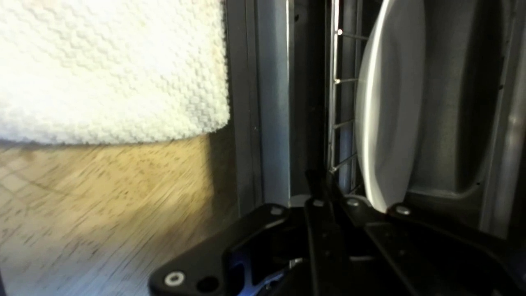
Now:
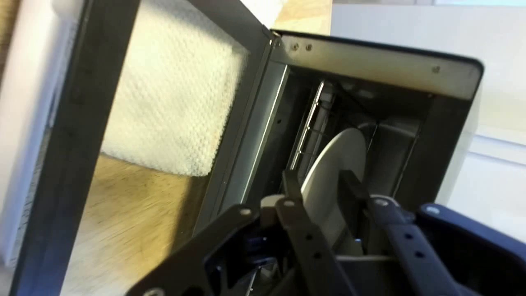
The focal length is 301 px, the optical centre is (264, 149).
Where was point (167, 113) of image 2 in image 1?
[119, 37]
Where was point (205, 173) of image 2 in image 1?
[224, 122]
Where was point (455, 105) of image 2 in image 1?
out of view
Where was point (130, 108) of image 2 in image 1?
[40, 42]
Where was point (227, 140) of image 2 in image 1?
[237, 63]
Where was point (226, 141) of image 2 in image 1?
[235, 65]
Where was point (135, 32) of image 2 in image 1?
out of view
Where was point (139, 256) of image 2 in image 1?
hidden
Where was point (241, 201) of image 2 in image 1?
[287, 146]
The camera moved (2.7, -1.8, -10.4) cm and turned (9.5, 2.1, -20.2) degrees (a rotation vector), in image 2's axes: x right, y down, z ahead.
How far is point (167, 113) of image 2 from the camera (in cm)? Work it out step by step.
Match in image 1: (119, 37)
Lens distortion: small
Without the rotation = (119, 37) rotated by (-9.5, -2.1, 20.2) degrees = (152, 46)
Parallax in y = 46 - 113 = -67 px
Pixels from centre = 46 - 149 = -103 px
Depth = (focal length * move down - pixels from centre * move ahead) / parallax = (301 * (-1.8) - (-103) * (-10.4)) / (-67) = (-541.8 - 1071.2) / (-67) = -1613 / (-67) = 24.1 cm
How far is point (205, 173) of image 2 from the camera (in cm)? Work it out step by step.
Match in image 1: (224, 122)
Lens distortion: small
Without the rotation = (224, 122) rotated by (-9.5, -2.1, 20.2) degrees = (216, 157)
Parallax in y = 157 - 173 = -16 px
Pixels from centre = 157 - 149 = 8 px
Depth = (focal length * move down - pixels from centre * move ahead) / parallax = (301 * (-1.8) - 8 * (-10.4)) / (-16) = (-541.8 - (-83.2)) / (-16) = -458.6 / (-16) = 28.7 cm
